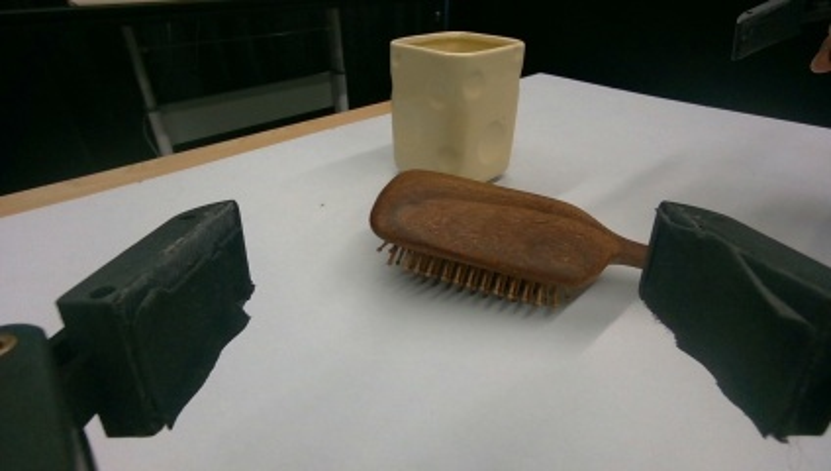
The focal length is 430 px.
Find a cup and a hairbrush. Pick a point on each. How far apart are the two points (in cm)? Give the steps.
Cup: at (455, 93), depth ≈ 29.5 cm
Hairbrush: at (500, 236), depth ≈ 22.4 cm
Offset across the image ≈ 10.1 cm
Depth offset = 29.5 - 22.4 = 7.1 cm
Distance = sqrt(offset across the image^2 + depth offset^2) = sqrt(10.1^2 + 7.1^2) = 12.3 cm
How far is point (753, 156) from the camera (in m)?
0.417
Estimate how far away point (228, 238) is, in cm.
8.1
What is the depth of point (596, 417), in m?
0.184
